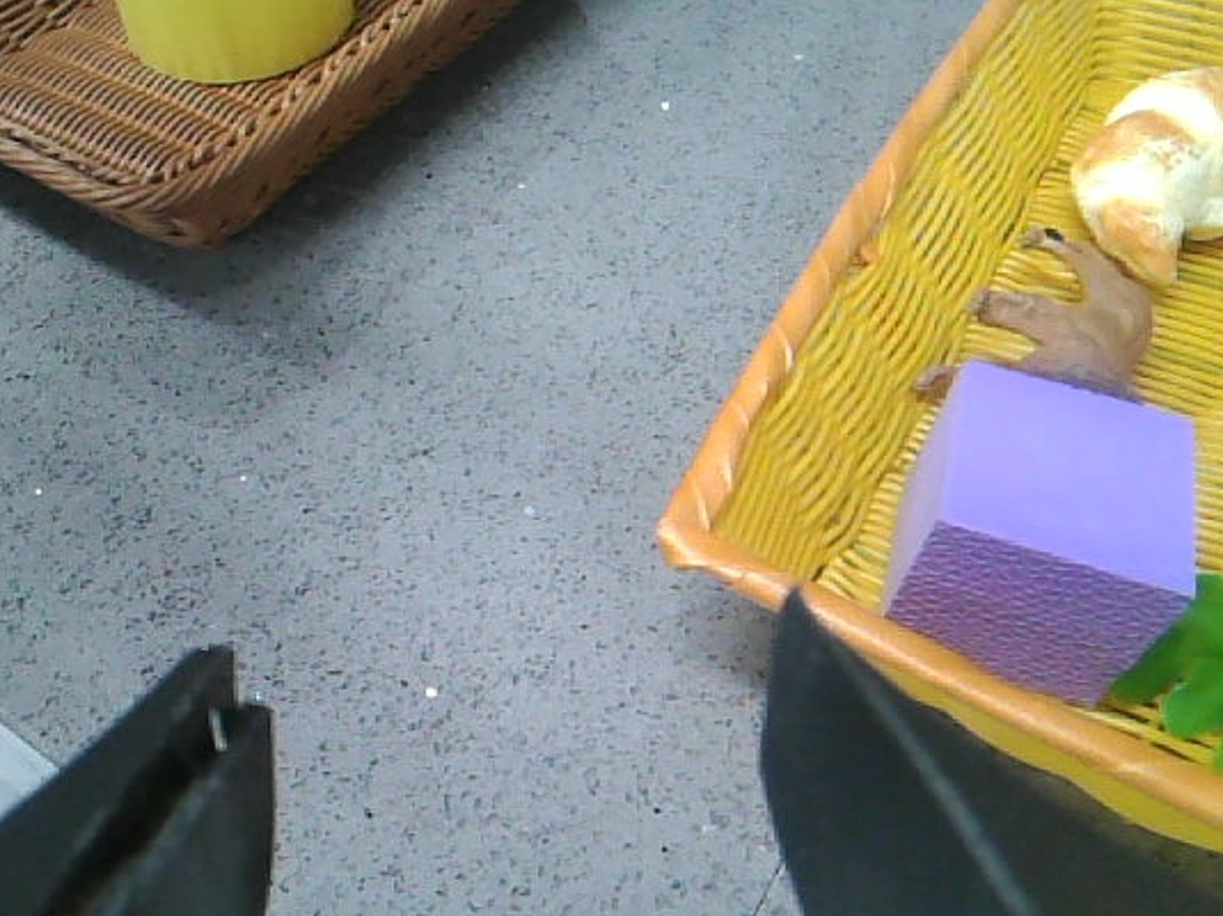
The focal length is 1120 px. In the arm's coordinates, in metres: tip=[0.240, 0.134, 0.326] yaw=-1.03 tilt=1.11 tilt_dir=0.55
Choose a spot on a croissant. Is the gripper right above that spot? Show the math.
Croissant: pixel (1148, 179)
Spot straight below the gripper: below the picture
Offset right in the picture ~ 0.225 m
Offset up in the picture ~ 0.277 m
Picture right, in the arm's axes = (cos(yaw), sin(yaw)) = (cos(-1.03), sin(-1.03)) = (0.515, -0.857)
Picture up, in the arm's axes = (-sin(yaw), cos(yaw)) = (0.857, 0.515)
Move = offset right * picture right + offset up * picture up = 0.225 * (0.515, -0.857) + 0.277 * (0.857, 0.515) = (0.353, -0.050) m
Target = tip + move = (0.240, 0.134) + (0.353, -0.050) = (0.593, 0.084) m
Distance to move = sqrt(0.353**2 + (-0.050)**2) = 0.357 m
Lined up (within 0.02 m)? 0.357 >= 0.02, so no
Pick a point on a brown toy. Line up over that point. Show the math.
Brown toy: pixel (1093, 340)
Spot straight below the gripper: below the picture
Offset right in the picture ~ 0.183 m
Offset up in the picture ~ 0.208 m
Picture right, in the arm's axes = (cos(yaw), sin(yaw)) = (cos(-1.03), sin(-1.03)) = (0.515, -0.857)
Picture up, in the arm's axes = (-sin(yaw), cos(yaw)) = (0.857, 0.515)
Move = offset right * picture right + offset up * picture up = 0.183 * (0.515, -0.857) + 0.208 * (0.857, 0.515) = (0.273, -0.050) m
Target = tip + move = (0.240, 0.134) + (0.273, -0.050) = (0.513, 0.084) m
Distance to move = sqrt(0.273**2 + (-0.050)**2) = 0.278 m
Lined up already (within 0.02 m)? 0.278 >= 0.02, so no
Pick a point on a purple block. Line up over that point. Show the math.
Purple block: pixel (1047, 523)
Spot straight below the gripper: below the picture
Offset right in the picture ~ 0.128 m
Offset up in the picture ~ 0.114 m
Picture right, in the arm's axes = (cos(yaw), sin(yaw)) = (cos(-1.03), sin(-1.03)) = (0.515, -0.857)
Picture up, in the arm's axes = (-sin(yaw), cos(yaw)) = (0.857, 0.515)
Move = offset right * picture right + offset up * picture up = 0.128 * (0.515, -0.857) + 0.114 * (0.857, 0.515) = (0.164, -0.051) m
Target = tip + move = (0.240, 0.134) + (0.164, -0.051) = (0.404, 0.083) m
Distance to move = sqrt(0.164**2 + (-0.051)**2) = 0.172 m
Lined up already (within 0.02 m)? 0.172 >= 0.02, so no
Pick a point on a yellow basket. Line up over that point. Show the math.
Yellow basket: pixel (786, 495)
Spot straight below the gripper: below the picture
Offset right in the picture ~ 0.075 m
Offset up in the picture ~ 0.148 m
Picture right, in the arm's axes = (cos(yaw), sin(yaw)) = (cos(-1.03), sin(-1.03)) = (0.515, -0.857)
Picture up, in the arm's axes = (-sin(yaw), cos(yaw)) = (0.857, 0.515)
Move = offset right * picture right + offset up * picture up = 0.075 * (0.515, -0.857) + 0.148 * (0.857, 0.515) = (0.165, 0.012) m
Target = tip + move = (0.240, 0.134) + (0.165, 0.012) = (0.405, 0.146) m
Distance to move = sqrt(0.165**2 + 0.012**2) = 0.165 m
Lined up already (within 0.02 m)? 0.165 >= 0.02, so no
